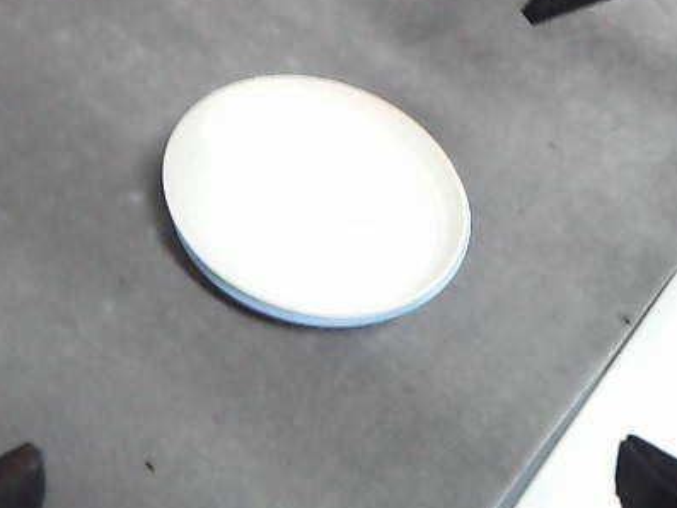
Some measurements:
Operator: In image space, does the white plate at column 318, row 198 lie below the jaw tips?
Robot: no
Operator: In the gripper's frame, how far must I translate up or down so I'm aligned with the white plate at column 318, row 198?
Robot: down: 6.5 centimeters
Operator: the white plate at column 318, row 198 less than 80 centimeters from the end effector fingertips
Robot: yes
